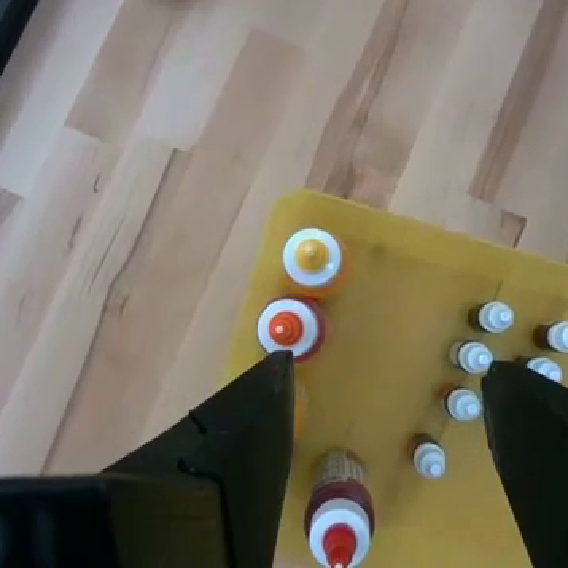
Q: remaining end effector advance to the orange-red cap located at column 285, row 328?
A) 19.1 cm
B) 32.4 cm
C) 6.6 cm
D) 11.3 cm
A: D
Q: Right or left: which way to slide the gripper toward the dark red bottle located at column 339, row 529?
A) right
B) left
A: B
Q: I need to center on the orange-red cap located at column 285, row 328. Shift left or right?
A) left
B) right
A: A
Q: How far does the hand have to reach forward to get level with the yellow cap located at column 311, row 255?
A) 7.1 cm
B) 22.8 cm
C) 40.9 cm
D) 12.8 cm
A: D
Q: How far ahead of the fingertips is the dark red bottle located at column 339, row 529, measured along the gripper's pointing direction?
A) 14.9 cm
B) 8.0 cm
A: B
Q: gripper cam: up or down to line up with the dark red bottle located at column 339, row 529?
A) up
B) down
A: B
Q: How much do the fingers need to go left or right to get in line with the yellow cap located at column 311, row 255?
A) left 2.7 cm
B) right 2.7 cm
A: A
